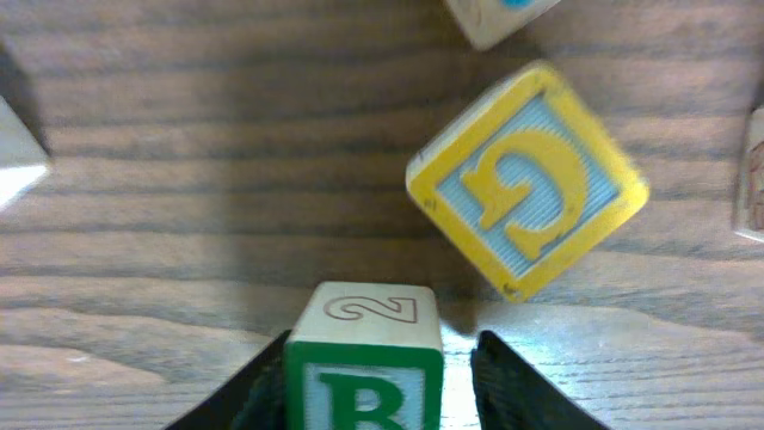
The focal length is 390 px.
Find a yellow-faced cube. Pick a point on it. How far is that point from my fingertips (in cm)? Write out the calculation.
Where the fingertips would meet: pixel (380, 352), depth: about 9.5 cm
Yellow-faced cube: pixel (527, 185), depth: about 6.4 cm
Ahead = object depth - fingertip depth = 6.4 - 9.5 = -3.1 cm
Right of the fingertips: about 2.5 cm
Down from the fingertips: about -3.9 cm
Distance = sqrt(ahead^2 + right^2 + down^2) = sqrt((-3.1)^2 + 2.5^2 + (-3.9)^2) = 5.6 cm
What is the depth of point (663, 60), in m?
0.087
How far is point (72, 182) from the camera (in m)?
0.101
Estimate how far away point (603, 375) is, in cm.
10.4
